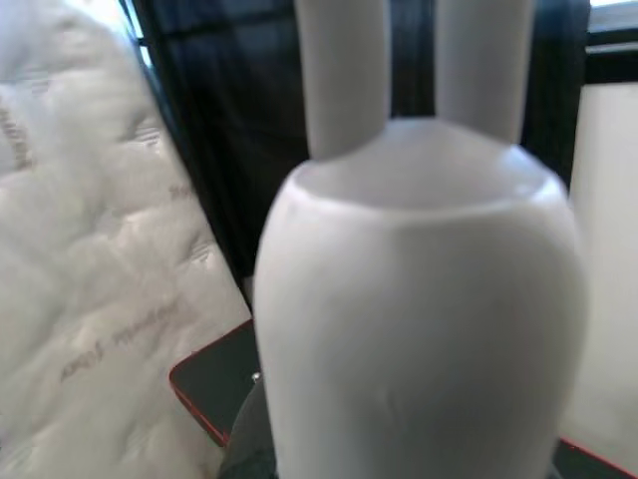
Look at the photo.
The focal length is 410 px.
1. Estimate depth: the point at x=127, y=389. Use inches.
Estimated at 27.9 in.
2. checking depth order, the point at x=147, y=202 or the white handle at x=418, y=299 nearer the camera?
The white handle at x=418, y=299 is closest.
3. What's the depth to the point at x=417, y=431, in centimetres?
6.6 cm, roughly.
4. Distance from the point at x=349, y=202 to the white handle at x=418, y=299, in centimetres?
It comes to 3.7 cm.
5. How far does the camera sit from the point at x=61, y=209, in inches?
It's roughly 25.6 in from the lens.
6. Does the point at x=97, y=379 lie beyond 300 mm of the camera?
yes
